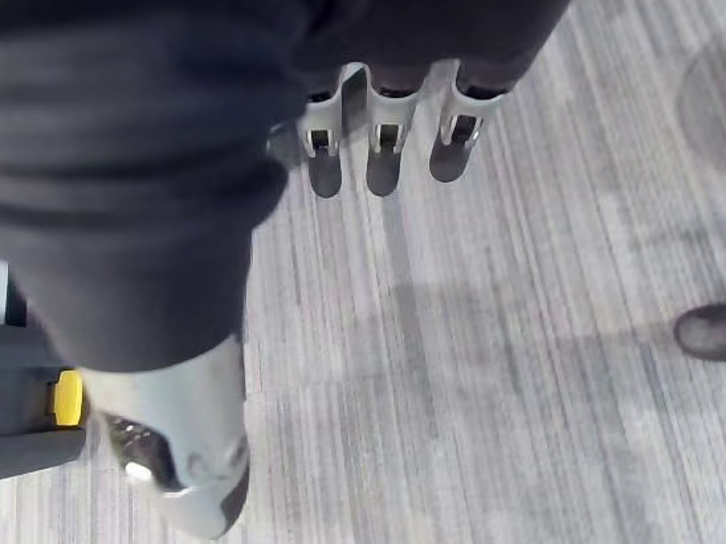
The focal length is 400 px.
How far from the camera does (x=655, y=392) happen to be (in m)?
0.499

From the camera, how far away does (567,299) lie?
0.559 meters

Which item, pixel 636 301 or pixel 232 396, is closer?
pixel 232 396

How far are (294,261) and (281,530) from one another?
17.92 inches

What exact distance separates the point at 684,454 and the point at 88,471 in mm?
1048

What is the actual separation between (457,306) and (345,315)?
0.608ft

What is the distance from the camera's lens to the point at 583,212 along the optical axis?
22.89 inches

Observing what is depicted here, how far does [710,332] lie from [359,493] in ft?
1.624

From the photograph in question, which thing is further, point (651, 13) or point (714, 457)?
point (651, 13)

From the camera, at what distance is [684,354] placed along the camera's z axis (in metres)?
0.500

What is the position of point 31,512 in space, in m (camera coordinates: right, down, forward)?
(-0.777, 0.566, 0.843)

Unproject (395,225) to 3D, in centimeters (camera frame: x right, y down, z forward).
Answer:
(5.2, -7.8, 68.4)

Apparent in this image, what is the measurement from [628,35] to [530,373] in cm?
51.4

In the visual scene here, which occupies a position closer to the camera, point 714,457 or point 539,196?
point 714,457

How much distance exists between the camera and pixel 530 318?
1.868ft

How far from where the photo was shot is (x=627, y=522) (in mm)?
473

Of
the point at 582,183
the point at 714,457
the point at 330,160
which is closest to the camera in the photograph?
the point at 330,160

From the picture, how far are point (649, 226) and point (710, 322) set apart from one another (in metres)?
0.133

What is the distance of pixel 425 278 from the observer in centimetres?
64.0

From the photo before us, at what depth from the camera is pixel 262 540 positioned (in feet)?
2.045

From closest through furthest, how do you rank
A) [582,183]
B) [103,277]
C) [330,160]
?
[103,277], [330,160], [582,183]

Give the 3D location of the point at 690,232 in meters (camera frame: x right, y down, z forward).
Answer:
(0.404, -0.048, 0.532)

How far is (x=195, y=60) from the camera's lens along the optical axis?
44mm
